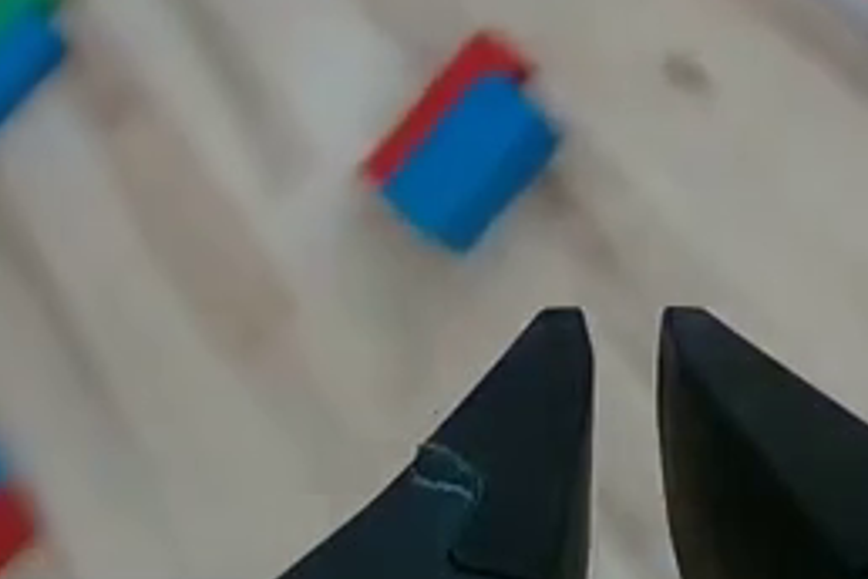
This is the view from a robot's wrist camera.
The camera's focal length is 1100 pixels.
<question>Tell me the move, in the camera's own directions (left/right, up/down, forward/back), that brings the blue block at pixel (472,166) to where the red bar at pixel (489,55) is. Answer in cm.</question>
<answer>right 0, up 4 and forward 3</answer>
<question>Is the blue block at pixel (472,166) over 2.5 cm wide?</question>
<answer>Yep</answer>
